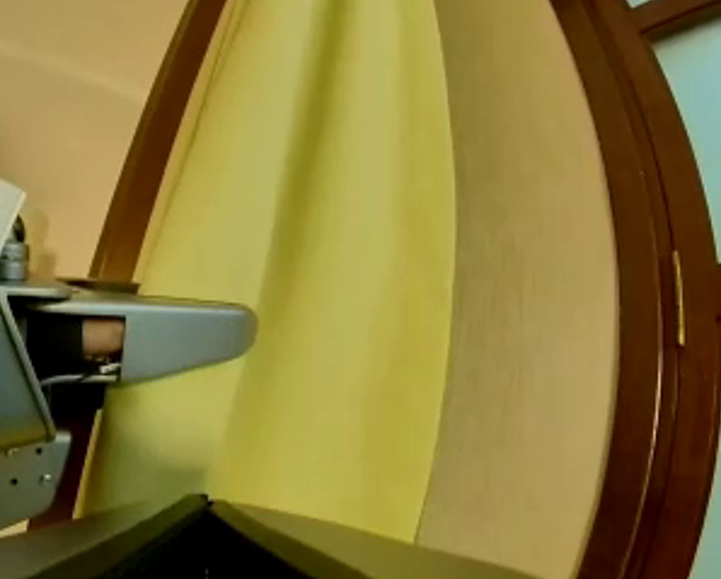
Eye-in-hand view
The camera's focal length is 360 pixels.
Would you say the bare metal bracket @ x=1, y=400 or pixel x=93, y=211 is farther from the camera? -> Pixel x=93, y=211.
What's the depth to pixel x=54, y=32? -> Roughly 0.693m.
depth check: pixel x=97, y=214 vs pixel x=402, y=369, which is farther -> Pixel x=97, y=214.
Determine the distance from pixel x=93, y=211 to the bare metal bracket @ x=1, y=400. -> Roughly 0.891m.
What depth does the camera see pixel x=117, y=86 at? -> Roughly 0.816m.
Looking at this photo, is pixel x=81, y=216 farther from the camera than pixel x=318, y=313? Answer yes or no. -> Yes.
